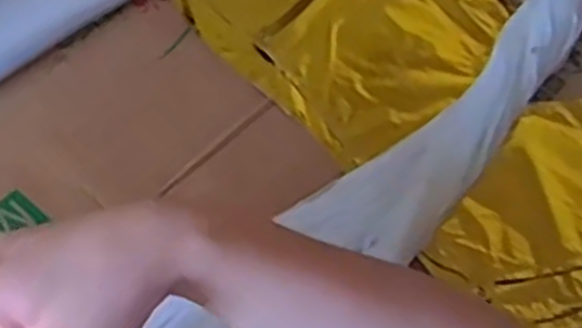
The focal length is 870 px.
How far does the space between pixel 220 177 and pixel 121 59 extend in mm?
120

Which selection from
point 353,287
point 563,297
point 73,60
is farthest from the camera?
point 73,60

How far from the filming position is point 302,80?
594 mm

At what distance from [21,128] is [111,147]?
0.060 meters

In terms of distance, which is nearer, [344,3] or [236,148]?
[236,148]

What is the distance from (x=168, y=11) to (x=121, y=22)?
3.4 centimetres

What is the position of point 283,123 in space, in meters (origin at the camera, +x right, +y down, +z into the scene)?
(-0.005, -0.027, 0.577)

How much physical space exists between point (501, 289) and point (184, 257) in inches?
10.29

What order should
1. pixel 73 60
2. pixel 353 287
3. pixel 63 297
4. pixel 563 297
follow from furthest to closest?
pixel 73 60 > pixel 563 297 > pixel 353 287 > pixel 63 297

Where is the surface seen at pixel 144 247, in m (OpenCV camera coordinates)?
(-0.055, 0.031, 0.327)

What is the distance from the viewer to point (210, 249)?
1.103 ft

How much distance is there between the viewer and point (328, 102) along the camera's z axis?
0.591 m

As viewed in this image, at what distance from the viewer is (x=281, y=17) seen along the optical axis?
0.625m

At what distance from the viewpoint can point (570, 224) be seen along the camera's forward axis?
1.869 feet

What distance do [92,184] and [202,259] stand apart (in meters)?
0.212

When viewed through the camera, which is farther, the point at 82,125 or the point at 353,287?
the point at 82,125

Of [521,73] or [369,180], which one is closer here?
[369,180]

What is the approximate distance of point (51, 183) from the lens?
1.721 feet

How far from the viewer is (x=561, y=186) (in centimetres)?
58.5

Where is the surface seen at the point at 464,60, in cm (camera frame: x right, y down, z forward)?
(12.6, -7.6, 64.3)

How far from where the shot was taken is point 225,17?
62.6 cm

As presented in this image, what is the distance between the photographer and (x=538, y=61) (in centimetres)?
62.2

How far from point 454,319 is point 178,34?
298 millimetres
